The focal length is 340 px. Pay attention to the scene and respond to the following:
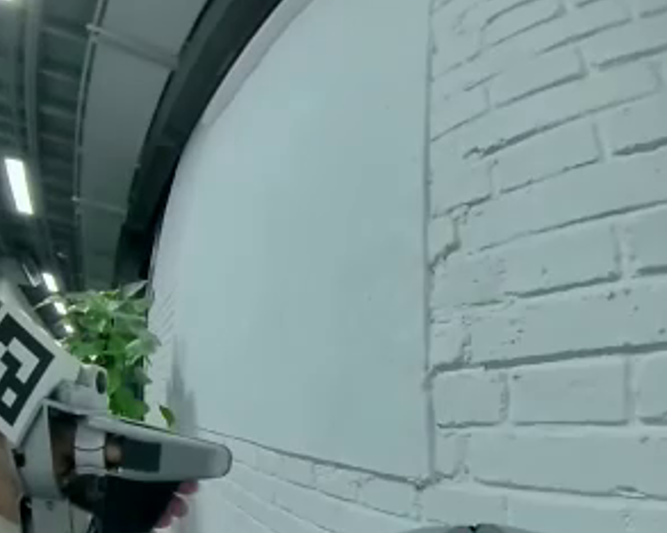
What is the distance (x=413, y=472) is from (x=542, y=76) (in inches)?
18.60

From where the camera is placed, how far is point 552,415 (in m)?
0.221

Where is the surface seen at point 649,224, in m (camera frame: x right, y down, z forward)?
(0.237, -0.050, 0.198)

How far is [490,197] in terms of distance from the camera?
1.124 feet

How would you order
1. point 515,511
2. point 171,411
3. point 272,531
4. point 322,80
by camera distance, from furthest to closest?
point 171,411 → point 322,80 → point 272,531 → point 515,511

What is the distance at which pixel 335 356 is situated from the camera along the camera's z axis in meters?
0.496

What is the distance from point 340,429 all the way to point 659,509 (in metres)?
0.396

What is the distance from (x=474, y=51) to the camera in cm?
43.8

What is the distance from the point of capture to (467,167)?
38.1 centimetres

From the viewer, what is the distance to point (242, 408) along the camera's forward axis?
764mm

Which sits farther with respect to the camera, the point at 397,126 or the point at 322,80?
the point at 322,80

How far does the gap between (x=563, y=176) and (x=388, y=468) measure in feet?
1.224

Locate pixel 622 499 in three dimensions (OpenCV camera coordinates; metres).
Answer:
(0.200, 0.167, 0.149)

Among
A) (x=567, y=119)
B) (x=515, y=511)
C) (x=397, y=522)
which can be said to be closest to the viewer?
(x=515, y=511)

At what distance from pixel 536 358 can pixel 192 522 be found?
1391 mm

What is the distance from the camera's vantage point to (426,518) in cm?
29.6

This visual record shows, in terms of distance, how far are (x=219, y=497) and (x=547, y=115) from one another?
3.576 feet

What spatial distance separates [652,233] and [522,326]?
13.8cm

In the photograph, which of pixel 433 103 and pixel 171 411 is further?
pixel 171 411

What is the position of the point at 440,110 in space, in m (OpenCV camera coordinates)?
(0.129, -0.215, 0.452)

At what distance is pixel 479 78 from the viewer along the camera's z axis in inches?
16.25

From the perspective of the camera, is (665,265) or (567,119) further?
(567,119)

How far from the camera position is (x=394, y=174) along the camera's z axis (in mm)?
488
